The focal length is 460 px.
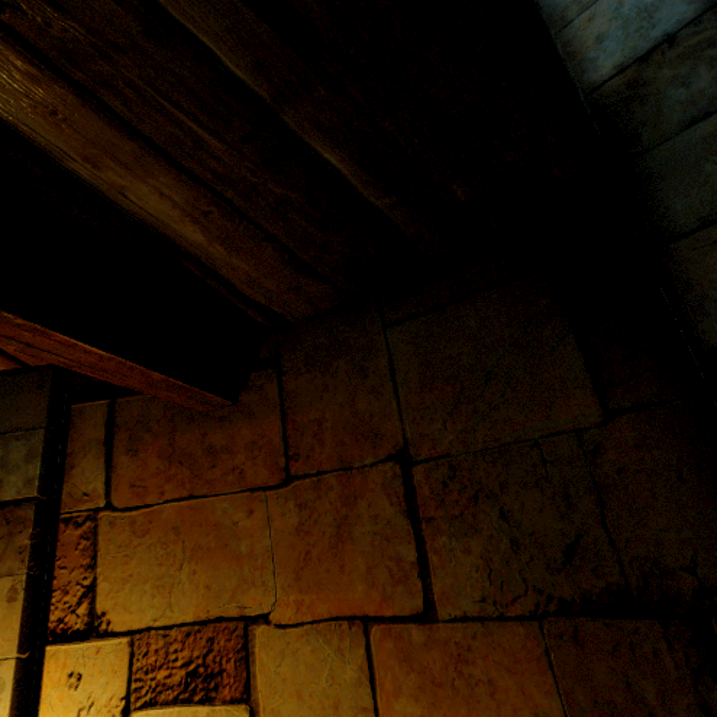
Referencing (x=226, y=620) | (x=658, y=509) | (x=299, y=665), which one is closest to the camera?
(x=658, y=509)

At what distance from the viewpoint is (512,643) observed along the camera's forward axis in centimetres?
180

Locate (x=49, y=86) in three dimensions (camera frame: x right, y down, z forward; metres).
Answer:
(-0.80, -0.71, 1.09)

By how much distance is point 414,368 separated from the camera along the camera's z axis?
2232 millimetres

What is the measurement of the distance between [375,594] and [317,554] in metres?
0.32

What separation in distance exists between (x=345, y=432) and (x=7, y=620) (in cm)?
188

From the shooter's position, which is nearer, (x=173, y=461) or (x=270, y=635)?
(x=270, y=635)

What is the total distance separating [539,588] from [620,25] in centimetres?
215

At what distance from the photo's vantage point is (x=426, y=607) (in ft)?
6.44

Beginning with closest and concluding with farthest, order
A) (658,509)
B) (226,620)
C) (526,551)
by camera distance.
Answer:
1. (658,509)
2. (526,551)
3. (226,620)

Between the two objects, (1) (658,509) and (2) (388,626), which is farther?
(2) (388,626)

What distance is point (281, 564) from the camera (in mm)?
2250

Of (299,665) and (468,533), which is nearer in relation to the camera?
(468,533)

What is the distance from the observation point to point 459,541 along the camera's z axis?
1.96 metres

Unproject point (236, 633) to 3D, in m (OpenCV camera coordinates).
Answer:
(-0.58, 1.28, 2.21)

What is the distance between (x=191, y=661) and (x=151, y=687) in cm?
23

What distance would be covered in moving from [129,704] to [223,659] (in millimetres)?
504

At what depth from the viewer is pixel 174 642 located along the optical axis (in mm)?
2248

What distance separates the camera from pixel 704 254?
1.55 metres

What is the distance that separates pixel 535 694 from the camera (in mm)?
1731

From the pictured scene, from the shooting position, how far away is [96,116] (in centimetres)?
120

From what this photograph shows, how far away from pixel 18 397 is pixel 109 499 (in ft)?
2.72

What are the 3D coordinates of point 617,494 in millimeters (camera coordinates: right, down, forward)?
(879, 461, 1712)
